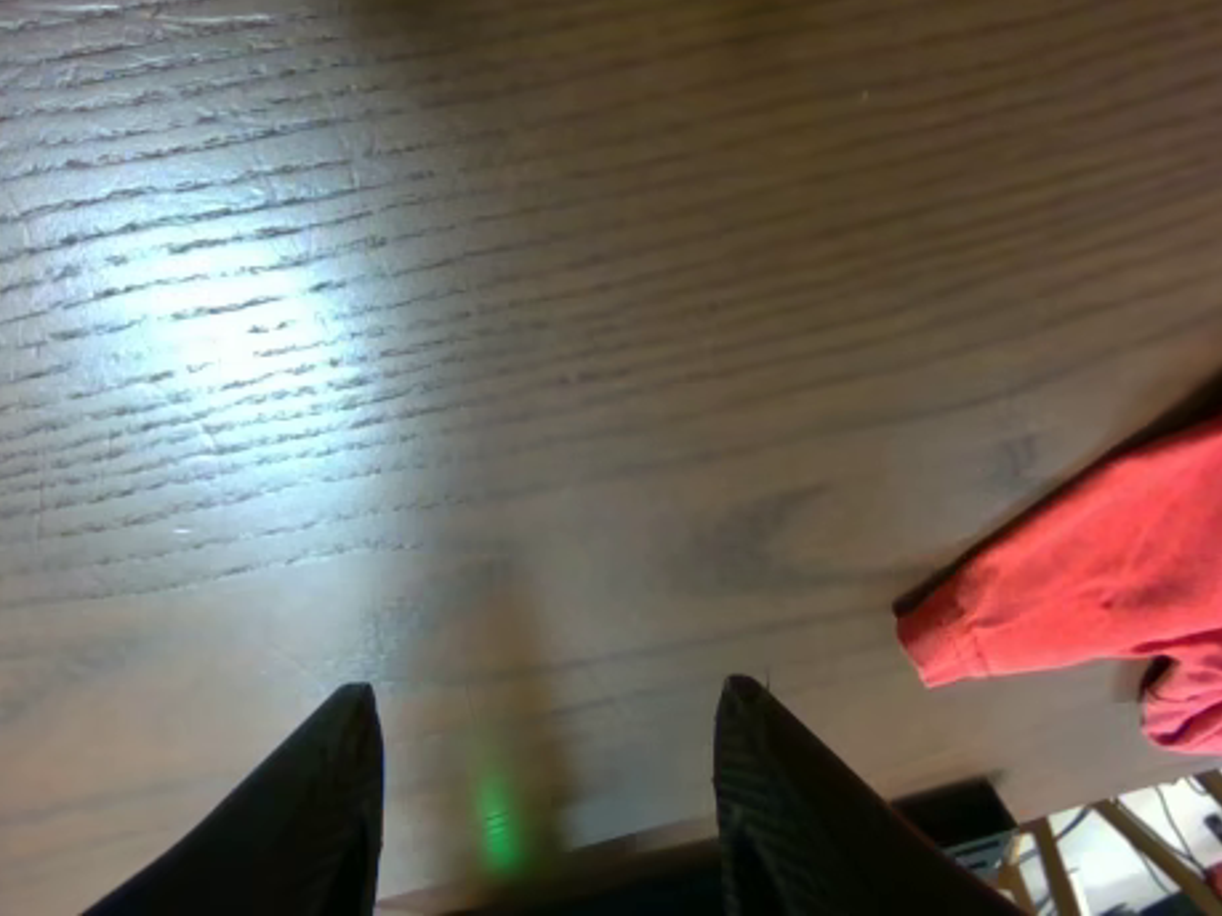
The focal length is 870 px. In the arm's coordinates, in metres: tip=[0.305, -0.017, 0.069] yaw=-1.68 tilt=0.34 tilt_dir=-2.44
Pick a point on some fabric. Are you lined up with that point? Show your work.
Fabric: pixel (1210, 557)
Where the gripper would land: (431, 352)
Gap right in the image ~ 0.209 m
Gap up in the image ~ -0.088 m
Image right, in the arm's axes = (cos(yaw), sin(yaw)) = (cos(-1.68), sin(-1.68)) = (-0.109, -0.994)
Image up, in the arm's axes = (-sin(yaw), cos(yaw)) = (0.994, -0.109)
Move = gap right * image right + gap up * image up = 0.209 * (-0.109, -0.994) + (-0.088) * (0.994, -0.109) = (-0.110, -0.198) m
Target = tip + move = (0.305, -0.017) + (-0.110, -0.198) = (0.195, -0.215) m
Distance to move = sqrt((-0.110)**2 + (-0.198)**2) = 0.227 m
Lined up (within 0.02 m)? 0.227 >= 0.02, so no
